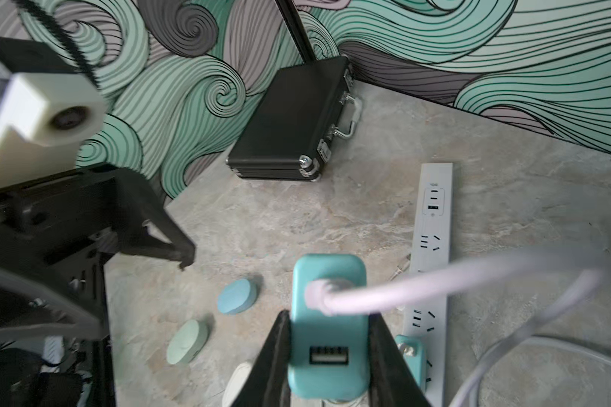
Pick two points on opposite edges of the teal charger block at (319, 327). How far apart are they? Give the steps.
Physical size: about 2.4 cm
Opposite edges: (291, 327), (368, 327)
Size in pixels = 368 - 291 = 77 px
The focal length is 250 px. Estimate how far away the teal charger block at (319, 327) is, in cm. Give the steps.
Distance from the camera = focal length * physical size / size in pixels = 250 * 2.4 / 77 = 7.8 cm
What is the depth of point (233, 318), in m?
0.393
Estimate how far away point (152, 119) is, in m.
0.570
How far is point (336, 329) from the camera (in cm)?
8.0
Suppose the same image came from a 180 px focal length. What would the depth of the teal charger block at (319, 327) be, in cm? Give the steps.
Distance from the camera = focal length * physical size / size in pixels = 180 * 2.4 / 77 = 5.6 cm
